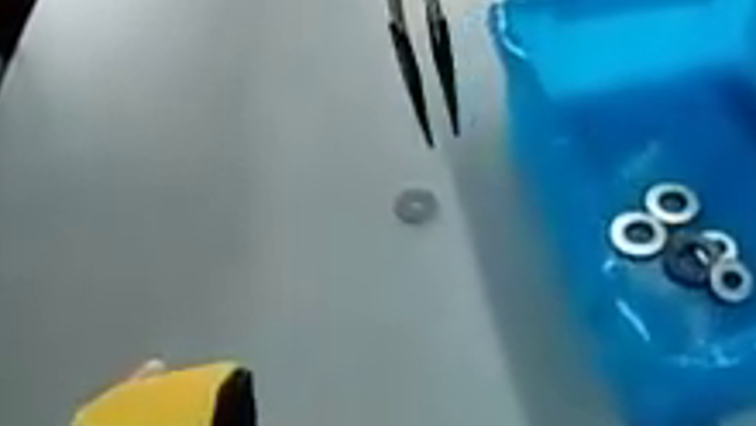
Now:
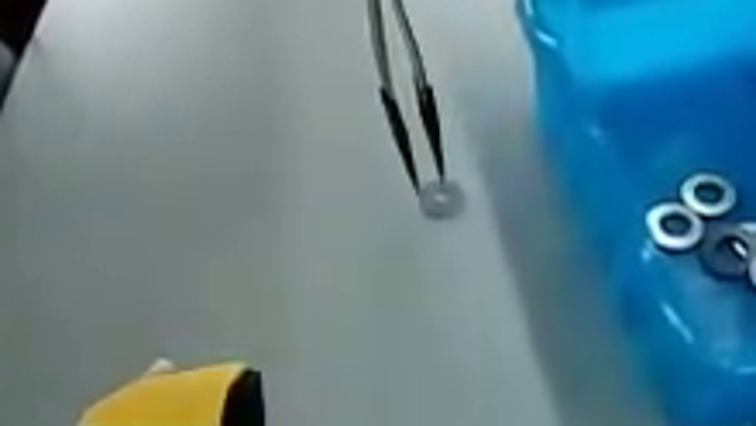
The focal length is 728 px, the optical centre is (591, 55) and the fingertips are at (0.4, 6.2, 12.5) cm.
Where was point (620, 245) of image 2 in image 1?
[585, 252]
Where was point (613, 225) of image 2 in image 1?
[579, 232]
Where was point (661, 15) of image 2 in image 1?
[630, 29]
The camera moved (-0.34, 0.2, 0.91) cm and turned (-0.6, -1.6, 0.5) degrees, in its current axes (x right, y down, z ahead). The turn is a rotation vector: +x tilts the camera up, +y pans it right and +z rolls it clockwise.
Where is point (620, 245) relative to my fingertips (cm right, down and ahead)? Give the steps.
Match in image 1: (585, 252)
Lens distortion: small
Corrected for the turn = (585, 252) rotated by (0.6, 1.6, -0.5) degrees = (607, 244)
Disparity in x = 607 − 620 = -13 px
Pixels from centre = 607 − 591 = 16 px
Depth = (focal length × move right − pixels from centre × move ahead) / disparity = (728 × (-0.34) − 16 × 0.91) / (-13) = (-247.52 − 14.56) / (-13) = -262.08 / (-13) = 20.2 cm
Right of the camera = (x − centre x) × depth / focal length = (620 − 591) × 20.2 / 728 = 0.8 cm
Down from the camera = (y − centre y) × depth / focal length = (245 − 55) × 20.2 / 728 = 5.3 cm
Offset = (right, down, depth) − fingertips = (0.8, 5.3, 20.2) − (0.4, 6.2, 12.5) = (0.4, -0.9, 7.7) cm
Between the fingers? no
